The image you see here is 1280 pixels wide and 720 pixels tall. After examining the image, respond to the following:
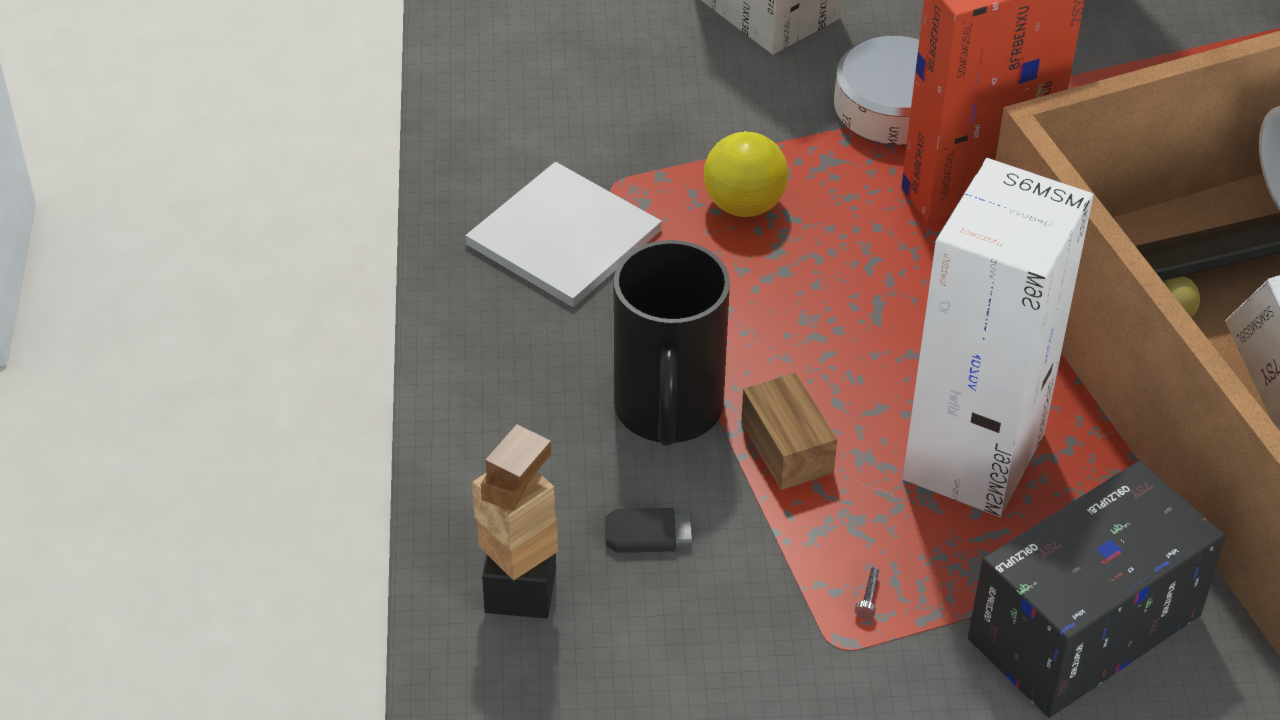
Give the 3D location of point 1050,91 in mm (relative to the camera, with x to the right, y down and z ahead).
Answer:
(269, -176, 1534)

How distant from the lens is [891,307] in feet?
4.998

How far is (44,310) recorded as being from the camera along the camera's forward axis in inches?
102.59

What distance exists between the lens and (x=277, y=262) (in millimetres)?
2660

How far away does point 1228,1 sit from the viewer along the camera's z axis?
5.713 ft

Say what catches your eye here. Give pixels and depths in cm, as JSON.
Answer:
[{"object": "box", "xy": [994, 333], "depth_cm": 130.1}, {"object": "can", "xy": [877, 88], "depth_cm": 161.7}]

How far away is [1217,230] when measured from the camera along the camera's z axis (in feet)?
5.091

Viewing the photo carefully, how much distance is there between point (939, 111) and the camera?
1508 mm

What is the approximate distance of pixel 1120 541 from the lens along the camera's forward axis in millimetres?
1296

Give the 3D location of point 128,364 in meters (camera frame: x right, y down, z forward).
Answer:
(-0.558, 0.005, 2.552)

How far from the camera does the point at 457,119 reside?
1646 mm

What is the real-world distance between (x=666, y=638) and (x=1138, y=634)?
0.266 m

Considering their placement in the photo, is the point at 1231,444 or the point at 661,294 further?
the point at 661,294

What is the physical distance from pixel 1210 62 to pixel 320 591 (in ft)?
3.816

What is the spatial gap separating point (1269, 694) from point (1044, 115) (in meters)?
0.390

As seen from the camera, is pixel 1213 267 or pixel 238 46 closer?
pixel 1213 267

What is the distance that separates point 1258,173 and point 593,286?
46.8cm

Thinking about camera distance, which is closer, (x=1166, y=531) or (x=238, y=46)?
(x=1166, y=531)
